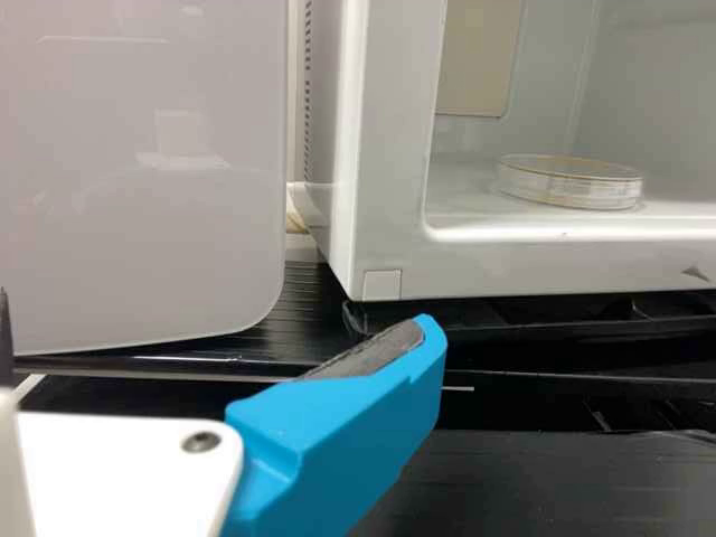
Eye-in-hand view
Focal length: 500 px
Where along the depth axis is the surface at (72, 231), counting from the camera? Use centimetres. 23.2 centimetres
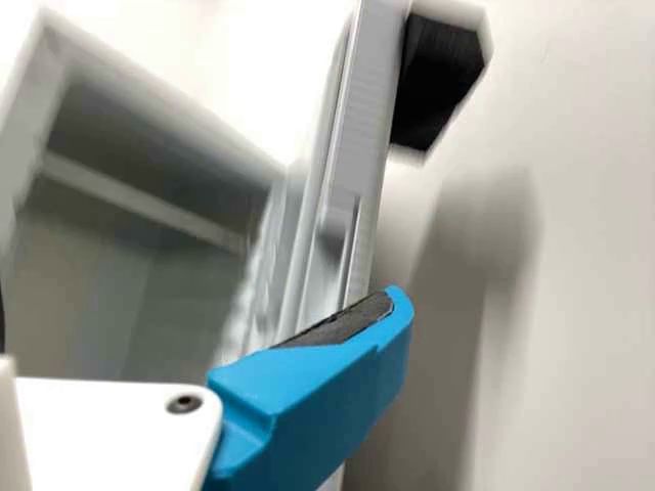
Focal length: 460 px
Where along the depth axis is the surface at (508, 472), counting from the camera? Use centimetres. 26.6 centimetres
